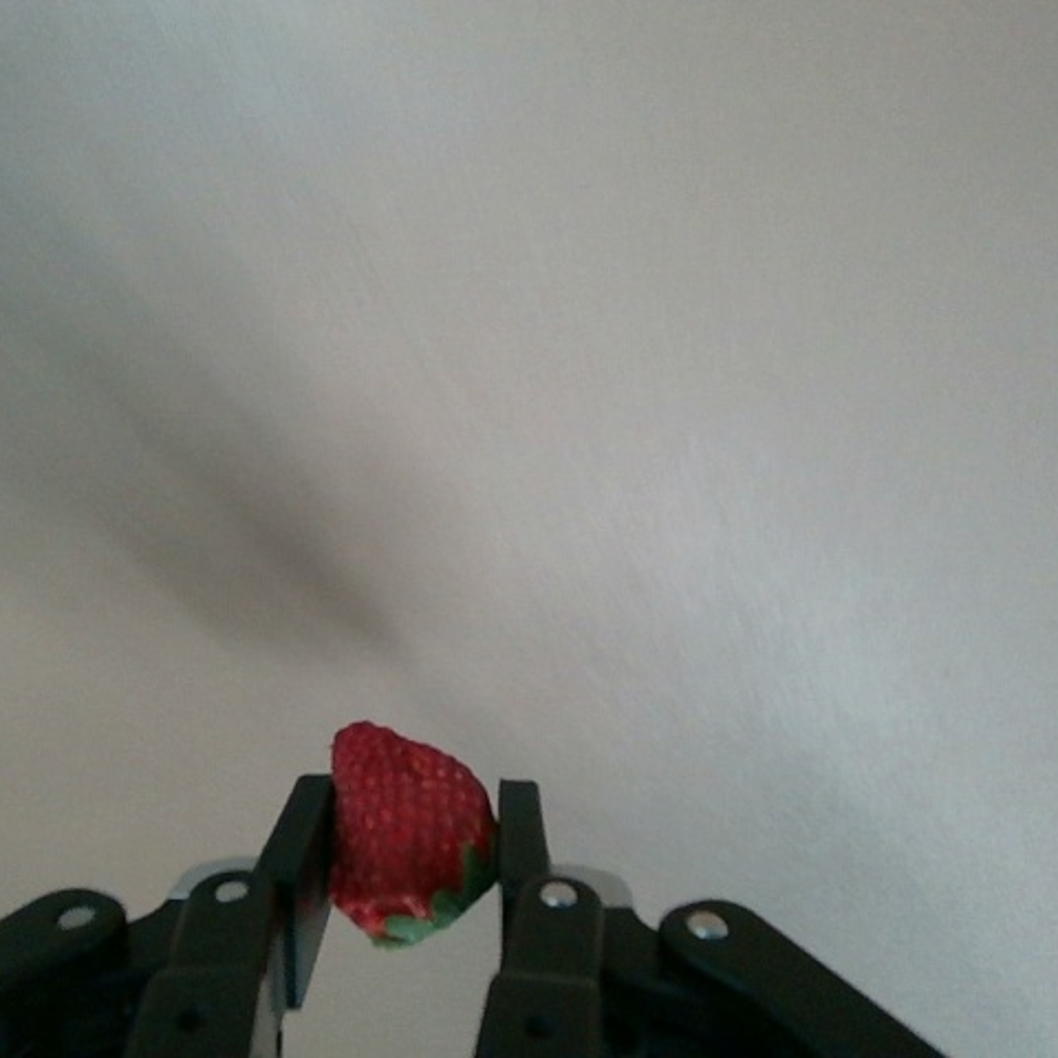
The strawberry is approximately 2.7 centimeters in width.
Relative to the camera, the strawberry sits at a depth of 13.7 centimeters.
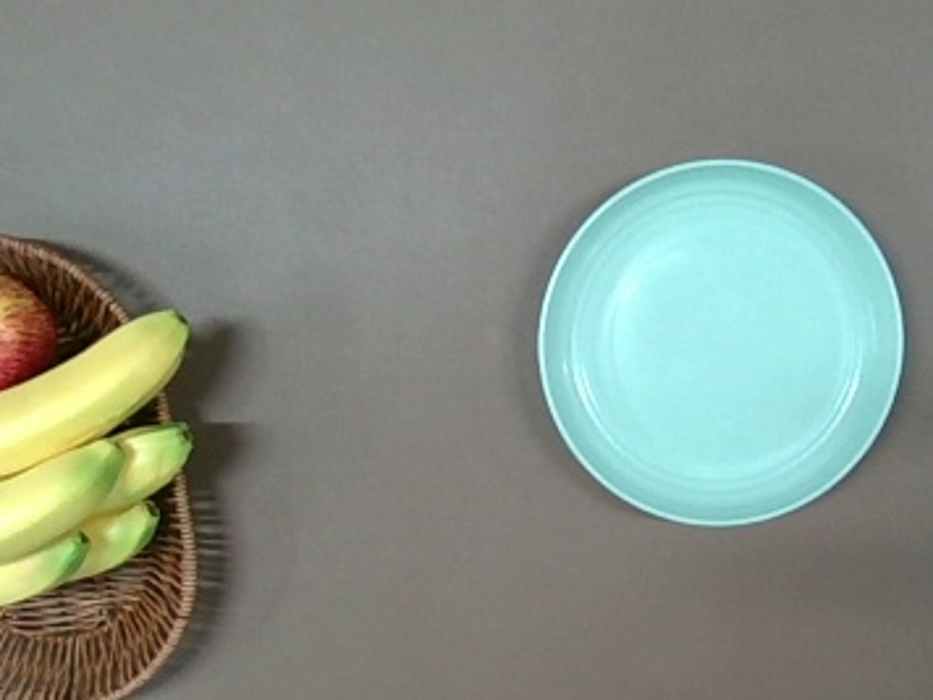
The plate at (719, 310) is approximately 20.0 centimeters in width.
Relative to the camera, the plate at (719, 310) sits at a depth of 57.0 centimeters.
